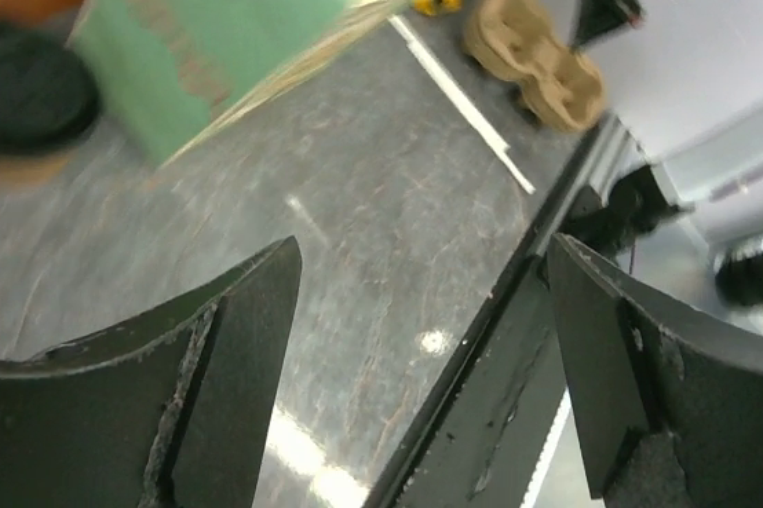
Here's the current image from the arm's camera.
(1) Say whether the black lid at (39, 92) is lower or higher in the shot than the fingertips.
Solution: Higher.
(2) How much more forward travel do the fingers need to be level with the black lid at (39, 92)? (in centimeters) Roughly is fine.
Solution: 15 cm.
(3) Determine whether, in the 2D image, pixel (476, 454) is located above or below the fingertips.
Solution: Below.
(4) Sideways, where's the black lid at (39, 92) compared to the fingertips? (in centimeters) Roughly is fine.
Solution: 22 cm to the left.
